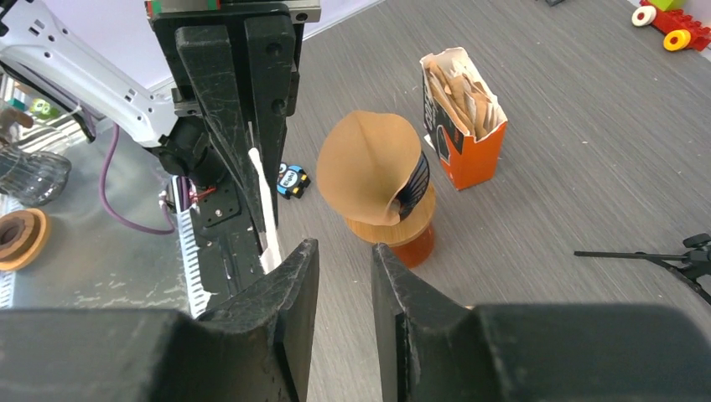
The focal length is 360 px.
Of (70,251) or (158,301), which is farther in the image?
(70,251)

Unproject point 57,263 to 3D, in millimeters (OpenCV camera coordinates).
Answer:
(-532, 105, 649)

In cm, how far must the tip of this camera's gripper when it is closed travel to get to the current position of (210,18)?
11.8

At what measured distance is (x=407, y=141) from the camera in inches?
12.58

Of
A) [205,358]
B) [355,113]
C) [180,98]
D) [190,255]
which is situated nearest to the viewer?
[205,358]

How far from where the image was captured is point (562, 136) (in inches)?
20.37

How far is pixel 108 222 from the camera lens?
0.66 m

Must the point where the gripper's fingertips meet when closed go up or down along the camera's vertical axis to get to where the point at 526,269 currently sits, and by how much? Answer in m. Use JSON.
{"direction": "down", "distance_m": 0.063}

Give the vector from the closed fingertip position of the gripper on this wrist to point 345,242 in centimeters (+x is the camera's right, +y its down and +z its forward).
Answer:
(-0.6, 3.6, 38.4)

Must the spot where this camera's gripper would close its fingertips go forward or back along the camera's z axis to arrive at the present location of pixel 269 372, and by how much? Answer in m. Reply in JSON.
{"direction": "back", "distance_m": 0.090}

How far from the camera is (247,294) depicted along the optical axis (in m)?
0.09

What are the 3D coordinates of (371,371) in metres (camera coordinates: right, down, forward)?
(0.026, 0.207, 0.451)

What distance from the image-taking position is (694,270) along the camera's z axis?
383mm

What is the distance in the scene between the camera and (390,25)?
2.303 ft

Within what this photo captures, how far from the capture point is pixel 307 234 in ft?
1.82

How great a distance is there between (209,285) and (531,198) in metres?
0.49

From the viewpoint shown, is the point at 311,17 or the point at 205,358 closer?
the point at 205,358

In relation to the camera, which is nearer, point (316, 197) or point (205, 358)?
point (205, 358)

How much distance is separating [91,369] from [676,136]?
2.120 feet

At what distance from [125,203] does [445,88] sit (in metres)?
0.60

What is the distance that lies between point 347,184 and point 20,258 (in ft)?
2.18

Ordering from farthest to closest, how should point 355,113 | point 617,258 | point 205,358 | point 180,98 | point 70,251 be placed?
point 70,251 > point 617,258 > point 355,113 > point 180,98 > point 205,358

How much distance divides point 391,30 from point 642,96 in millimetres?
426

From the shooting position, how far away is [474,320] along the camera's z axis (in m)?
0.04

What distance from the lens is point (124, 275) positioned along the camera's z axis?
60.3 centimetres

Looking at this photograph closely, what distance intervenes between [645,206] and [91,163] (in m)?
0.96

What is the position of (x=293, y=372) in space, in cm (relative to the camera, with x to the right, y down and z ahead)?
(-1.3, 3.8, 8.2)
